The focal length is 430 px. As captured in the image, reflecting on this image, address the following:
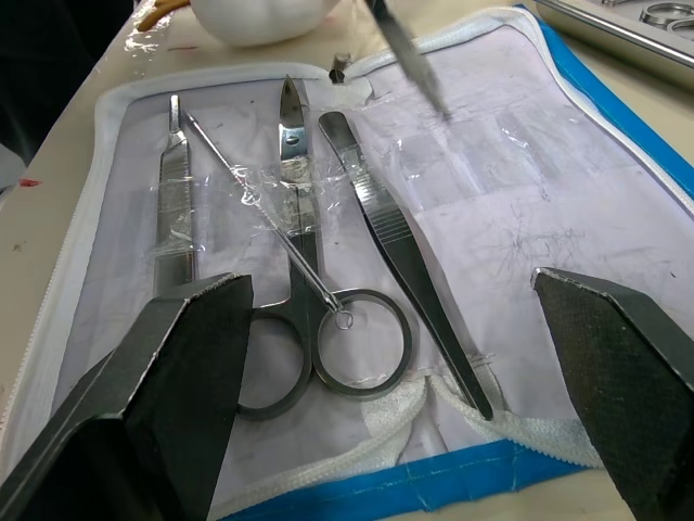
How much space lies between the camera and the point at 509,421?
0.288 ft

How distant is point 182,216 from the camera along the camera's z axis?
137 mm

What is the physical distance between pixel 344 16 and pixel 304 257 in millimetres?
167

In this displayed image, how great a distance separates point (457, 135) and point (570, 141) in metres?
0.038

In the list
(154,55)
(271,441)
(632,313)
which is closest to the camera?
(632,313)

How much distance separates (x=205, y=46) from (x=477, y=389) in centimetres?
22.8

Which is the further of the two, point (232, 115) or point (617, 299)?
point (232, 115)

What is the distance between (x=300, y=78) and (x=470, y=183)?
95 mm

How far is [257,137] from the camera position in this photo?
161mm

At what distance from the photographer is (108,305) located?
4.68 inches

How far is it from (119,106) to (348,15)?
12.6 cm

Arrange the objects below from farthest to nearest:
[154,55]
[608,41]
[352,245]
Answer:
[154,55] > [608,41] > [352,245]

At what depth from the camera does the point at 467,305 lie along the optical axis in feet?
0.352

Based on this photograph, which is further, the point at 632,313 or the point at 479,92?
the point at 479,92

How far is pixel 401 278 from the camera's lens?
110 millimetres

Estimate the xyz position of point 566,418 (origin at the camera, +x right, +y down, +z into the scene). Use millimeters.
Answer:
(45, 33, 86)

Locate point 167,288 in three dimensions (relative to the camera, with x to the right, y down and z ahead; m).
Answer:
(-0.050, 0.009, 0.117)

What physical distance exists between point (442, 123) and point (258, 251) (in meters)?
0.086

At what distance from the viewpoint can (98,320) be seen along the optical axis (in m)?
0.116

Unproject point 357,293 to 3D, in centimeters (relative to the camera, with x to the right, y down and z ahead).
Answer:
(0.3, 1.0, 11.2)

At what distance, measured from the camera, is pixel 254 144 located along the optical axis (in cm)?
15.9

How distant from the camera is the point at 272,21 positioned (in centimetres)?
18.8

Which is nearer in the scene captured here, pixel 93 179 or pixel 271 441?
pixel 271 441
